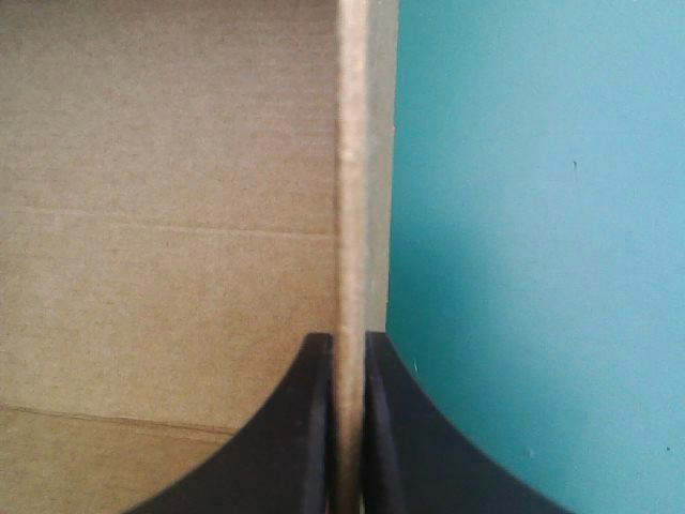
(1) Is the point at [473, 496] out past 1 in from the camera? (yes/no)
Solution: yes
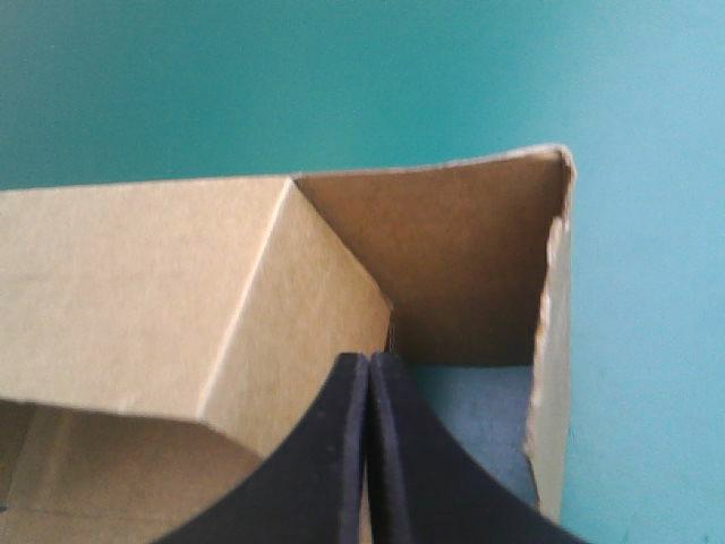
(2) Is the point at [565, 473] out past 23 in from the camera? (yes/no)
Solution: no
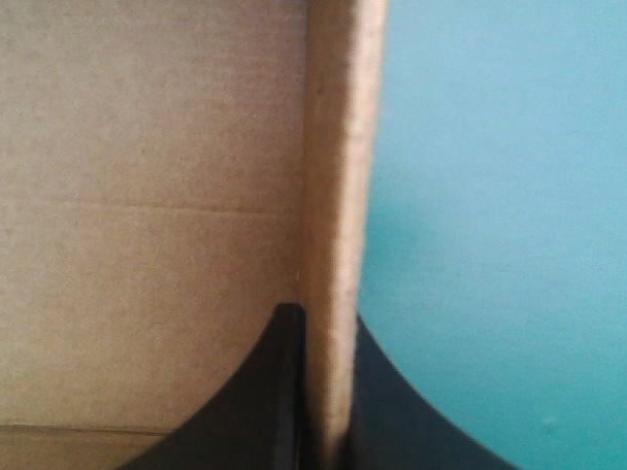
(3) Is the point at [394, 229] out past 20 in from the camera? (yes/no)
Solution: no
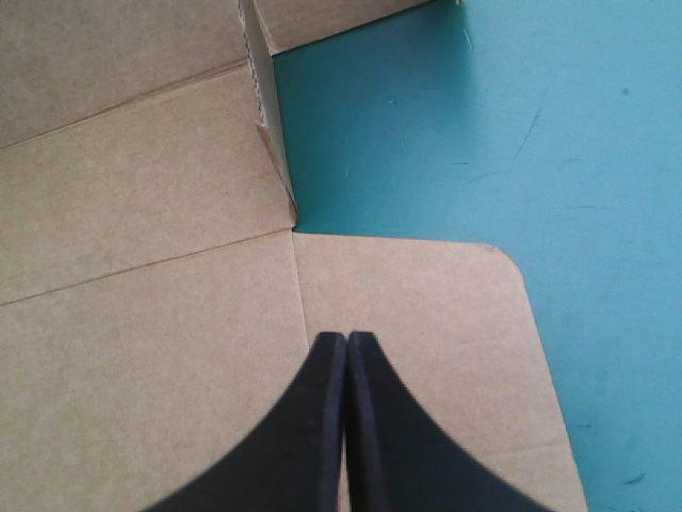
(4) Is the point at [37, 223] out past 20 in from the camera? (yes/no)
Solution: no
